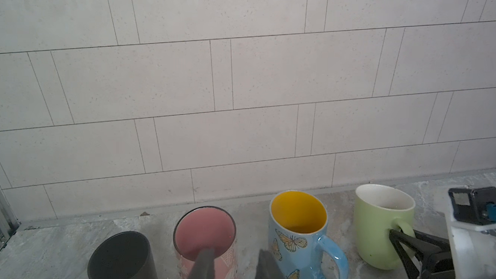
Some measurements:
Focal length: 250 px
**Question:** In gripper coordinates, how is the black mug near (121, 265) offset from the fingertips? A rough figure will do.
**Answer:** Head 165 mm to the left, 271 mm down and 187 mm forward.

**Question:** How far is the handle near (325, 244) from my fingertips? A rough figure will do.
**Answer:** It measures 295 mm.

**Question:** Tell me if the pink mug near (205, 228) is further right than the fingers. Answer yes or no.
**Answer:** no

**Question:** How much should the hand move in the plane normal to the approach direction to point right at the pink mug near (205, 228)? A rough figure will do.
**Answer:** Aligning the claw with the pink mug near (205, 228) in the tool frame takes 37 mm to the left and 226 mm down.

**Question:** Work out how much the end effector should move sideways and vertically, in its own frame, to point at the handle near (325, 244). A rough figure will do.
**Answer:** The in-plane displacement from the gripper axis to the handle near (325, 244) amounts to 128 mm to the right and 206 mm down.

